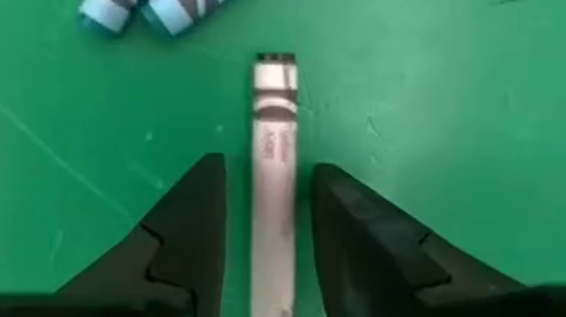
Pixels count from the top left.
The planar move that aligns the end effector with the grey-white crayon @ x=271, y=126 is 0.1 inches to the right and 0.5 inches up.
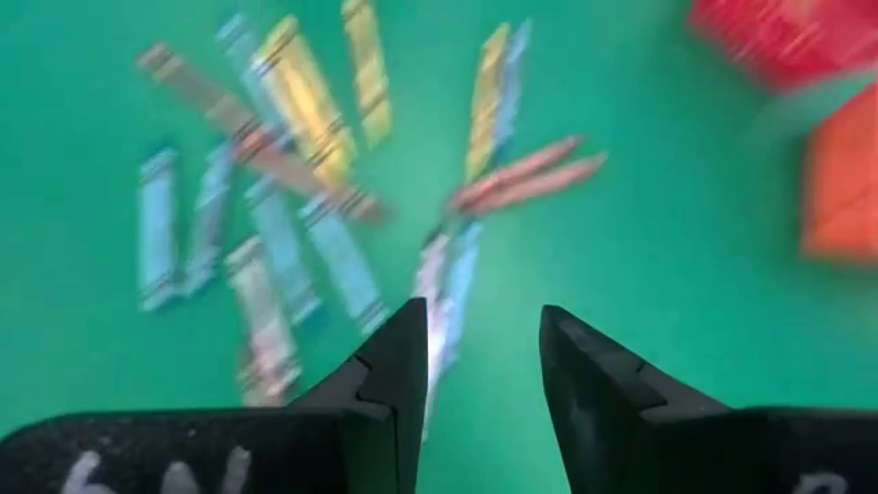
The planar move that aligns the end effector with the crayons @ x=297, y=179 is 3.8 inches to the left and 0.1 inches up.
